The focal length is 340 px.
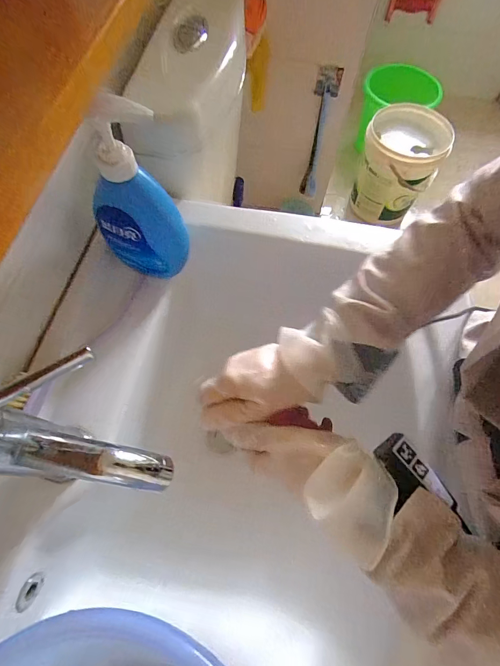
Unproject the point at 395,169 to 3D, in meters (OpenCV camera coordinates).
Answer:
(0.564, -0.635, 1.297)

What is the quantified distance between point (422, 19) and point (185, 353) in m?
2.297

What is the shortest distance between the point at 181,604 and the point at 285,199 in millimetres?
1603

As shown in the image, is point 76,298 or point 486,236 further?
point 76,298

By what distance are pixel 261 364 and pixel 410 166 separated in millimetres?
1318

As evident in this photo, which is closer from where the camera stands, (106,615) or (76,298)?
(106,615)

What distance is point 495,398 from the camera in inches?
9.90

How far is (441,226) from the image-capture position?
0.280m

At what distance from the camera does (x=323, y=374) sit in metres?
0.301

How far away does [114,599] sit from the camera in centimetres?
41.5

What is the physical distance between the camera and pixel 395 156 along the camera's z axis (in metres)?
1.235

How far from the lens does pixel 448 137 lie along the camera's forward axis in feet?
4.718

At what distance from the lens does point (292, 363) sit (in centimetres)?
30.8

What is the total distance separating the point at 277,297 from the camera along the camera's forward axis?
0.523 metres

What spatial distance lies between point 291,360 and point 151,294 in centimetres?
28.1

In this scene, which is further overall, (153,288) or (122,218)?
(153,288)

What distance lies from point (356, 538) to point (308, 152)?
1.555 meters

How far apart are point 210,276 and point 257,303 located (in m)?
0.085

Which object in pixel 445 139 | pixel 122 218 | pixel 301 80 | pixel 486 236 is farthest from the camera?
pixel 445 139

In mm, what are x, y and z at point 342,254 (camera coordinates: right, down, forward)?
(128, -109, 464)

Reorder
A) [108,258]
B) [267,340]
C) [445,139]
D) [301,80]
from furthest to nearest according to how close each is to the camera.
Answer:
[445,139] > [301,80] > [267,340] > [108,258]

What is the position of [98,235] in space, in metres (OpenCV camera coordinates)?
(-0.193, -0.124, 0.431)

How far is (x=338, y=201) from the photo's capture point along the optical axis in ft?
5.721
